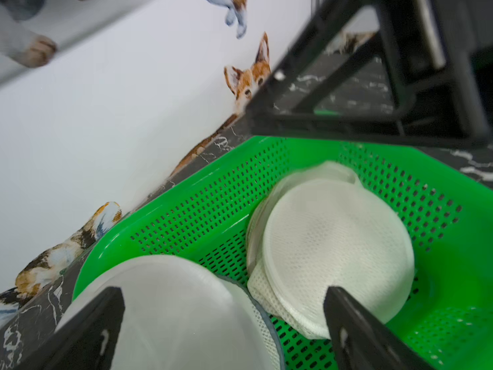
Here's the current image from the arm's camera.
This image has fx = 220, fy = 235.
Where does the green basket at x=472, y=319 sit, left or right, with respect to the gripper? It's right for the green basket at x=472, y=319.
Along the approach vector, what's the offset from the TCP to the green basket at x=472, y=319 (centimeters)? About 3.9 centimeters along the axis.
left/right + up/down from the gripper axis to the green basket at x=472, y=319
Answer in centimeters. Move the gripper 18.3 centimeters to the right and 7.7 centimeters down.
